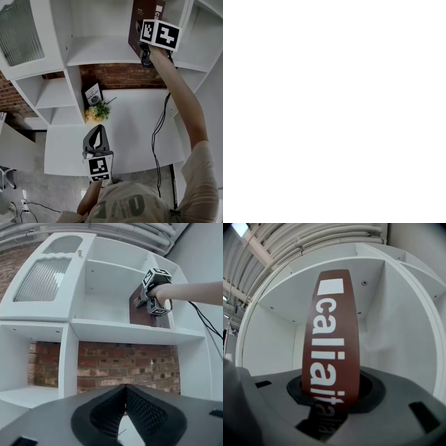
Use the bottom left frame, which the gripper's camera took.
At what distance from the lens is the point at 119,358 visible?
22.62 inches

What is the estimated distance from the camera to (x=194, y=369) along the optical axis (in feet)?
1.472

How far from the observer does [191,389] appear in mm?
442

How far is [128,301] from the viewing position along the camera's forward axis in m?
0.636

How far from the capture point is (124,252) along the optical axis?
0.554 m

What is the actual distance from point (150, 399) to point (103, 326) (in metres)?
0.258

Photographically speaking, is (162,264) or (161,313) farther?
(162,264)

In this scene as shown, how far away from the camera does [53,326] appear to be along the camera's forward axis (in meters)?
0.263

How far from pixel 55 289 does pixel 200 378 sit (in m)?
0.849

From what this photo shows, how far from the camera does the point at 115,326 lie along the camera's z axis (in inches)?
12.02

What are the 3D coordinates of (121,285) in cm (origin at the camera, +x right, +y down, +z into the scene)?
(5.3, -28.5, 51.5)

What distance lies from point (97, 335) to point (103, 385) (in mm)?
313

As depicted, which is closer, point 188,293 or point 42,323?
point 188,293

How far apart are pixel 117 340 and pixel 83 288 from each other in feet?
1.039

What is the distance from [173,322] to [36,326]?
518mm

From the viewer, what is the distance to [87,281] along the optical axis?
19.32 inches

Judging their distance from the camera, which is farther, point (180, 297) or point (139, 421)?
point (180, 297)

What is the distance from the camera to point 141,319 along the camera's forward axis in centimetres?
40.3

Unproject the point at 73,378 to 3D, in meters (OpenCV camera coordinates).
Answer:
(-0.153, 0.171, 0.345)

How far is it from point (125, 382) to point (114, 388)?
510 millimetres

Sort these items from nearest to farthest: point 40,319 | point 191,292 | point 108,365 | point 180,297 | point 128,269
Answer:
point 191,292 < point 180,297 < point 40,319 < point 128,269 < point 108,365

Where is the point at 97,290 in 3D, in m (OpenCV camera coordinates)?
(-0.088, -0.269, 0.557)

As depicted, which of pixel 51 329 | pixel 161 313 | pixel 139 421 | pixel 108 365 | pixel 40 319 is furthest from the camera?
pixel 108 365
